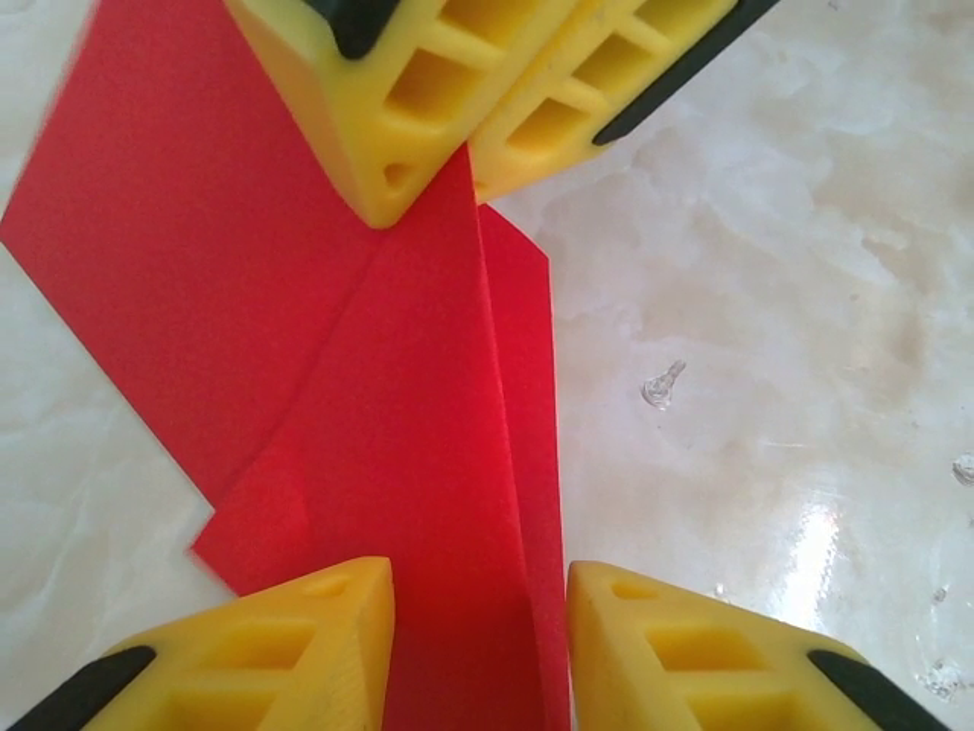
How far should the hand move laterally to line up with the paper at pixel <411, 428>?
Left by 12mm
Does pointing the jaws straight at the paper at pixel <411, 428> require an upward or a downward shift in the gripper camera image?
Up
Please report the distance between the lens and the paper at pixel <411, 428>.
103mm
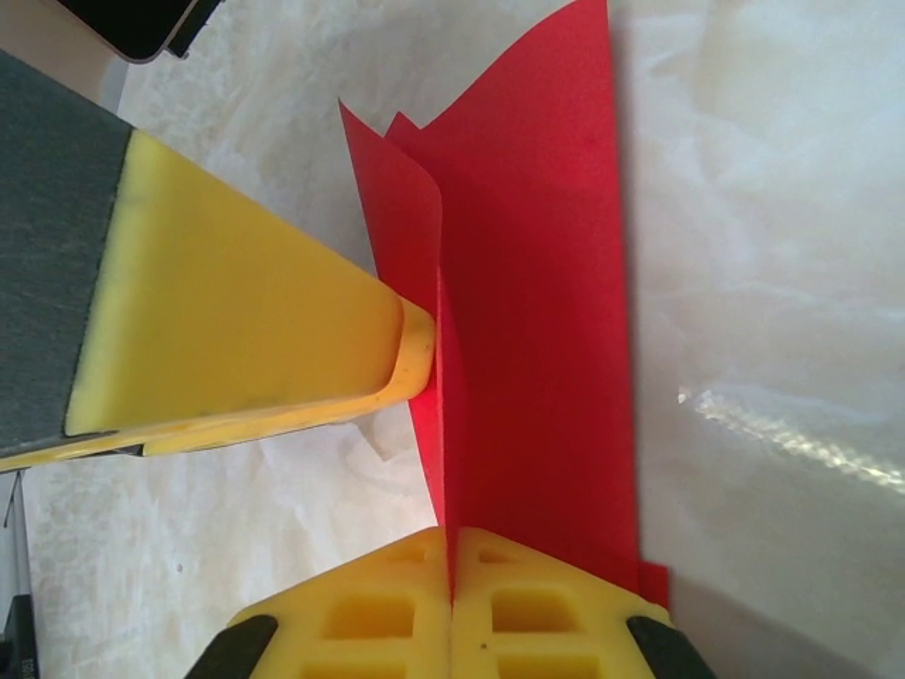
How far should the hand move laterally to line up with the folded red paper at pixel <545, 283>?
Right by 16mm
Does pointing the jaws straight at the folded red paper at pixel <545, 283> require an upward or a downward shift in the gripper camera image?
Up
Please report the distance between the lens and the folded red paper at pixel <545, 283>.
102mm
